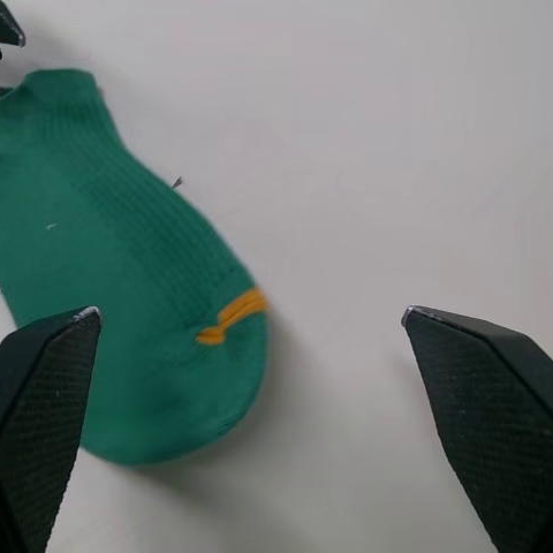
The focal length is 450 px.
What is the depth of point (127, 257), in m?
0.162
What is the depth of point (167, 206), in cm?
17.0
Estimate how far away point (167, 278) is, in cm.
15.4
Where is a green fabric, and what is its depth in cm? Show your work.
Position in the image: (75, 227)
Opposite edges: (13, 317), (189, 205)
Size in pixels = √((189 − 13)² + (317 − 205)²) = 209 px
Actual size ≈ 7.5 cm
Distance from the camera = focal length × actual size / size in pixels = 450 × 7.5 / 209 = 16.1 cm
